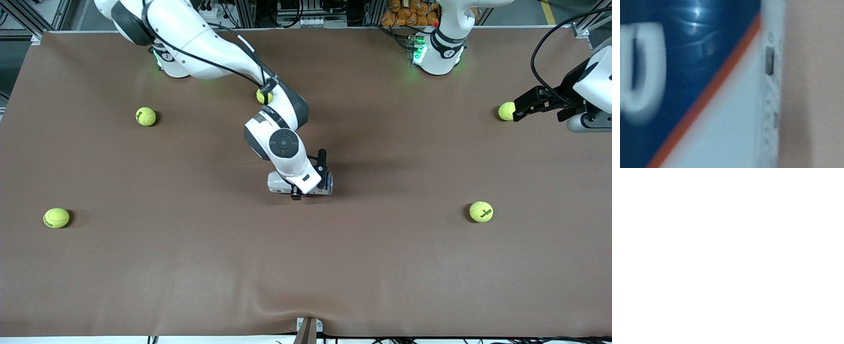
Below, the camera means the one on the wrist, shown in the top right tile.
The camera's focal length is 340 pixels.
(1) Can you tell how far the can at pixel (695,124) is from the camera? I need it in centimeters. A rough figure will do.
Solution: 11 centimeters
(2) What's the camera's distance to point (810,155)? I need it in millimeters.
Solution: 190 millimeters
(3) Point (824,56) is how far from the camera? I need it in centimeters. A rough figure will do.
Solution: 19 centimeters
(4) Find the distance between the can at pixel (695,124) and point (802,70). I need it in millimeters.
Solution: 98 millimeters
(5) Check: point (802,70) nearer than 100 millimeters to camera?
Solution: no
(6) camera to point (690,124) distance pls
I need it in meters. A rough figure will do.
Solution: 0.11 meters
